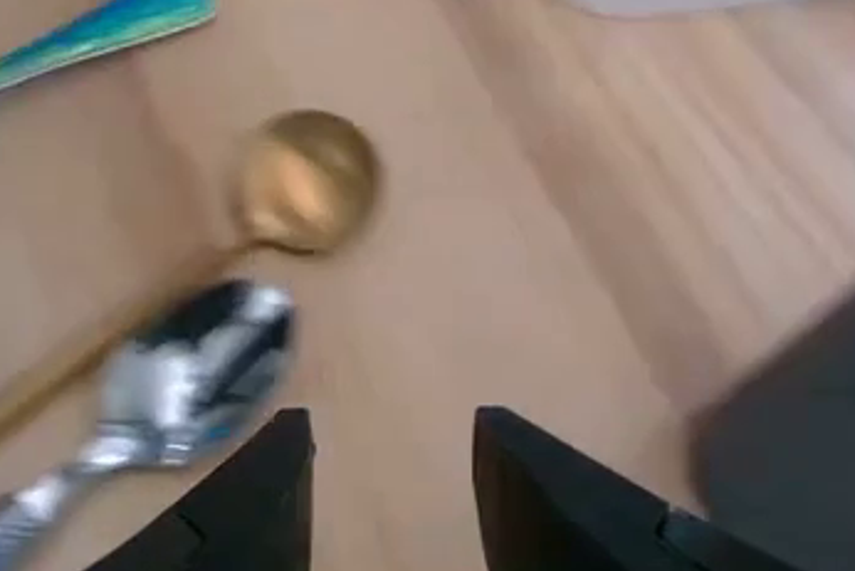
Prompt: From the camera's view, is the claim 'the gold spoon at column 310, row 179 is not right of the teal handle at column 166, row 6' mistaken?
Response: yes

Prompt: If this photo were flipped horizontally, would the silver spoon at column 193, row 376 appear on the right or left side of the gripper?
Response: right

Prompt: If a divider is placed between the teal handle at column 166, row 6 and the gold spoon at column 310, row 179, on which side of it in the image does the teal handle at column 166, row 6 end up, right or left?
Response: left

